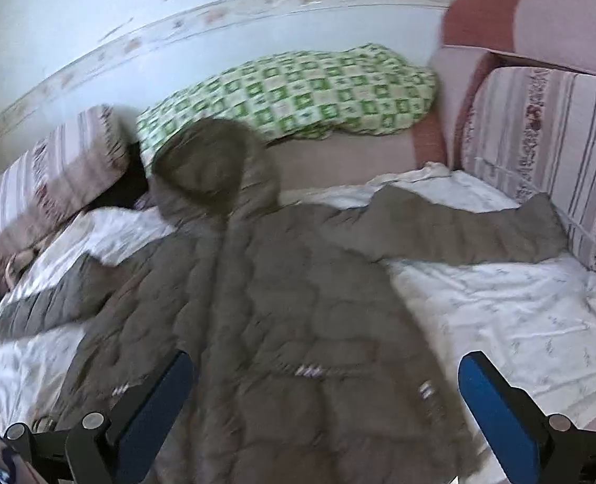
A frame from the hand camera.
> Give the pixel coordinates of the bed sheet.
(531, 316)
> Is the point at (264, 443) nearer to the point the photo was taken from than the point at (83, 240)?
yes
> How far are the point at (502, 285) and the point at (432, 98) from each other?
about 58.5 centimetres
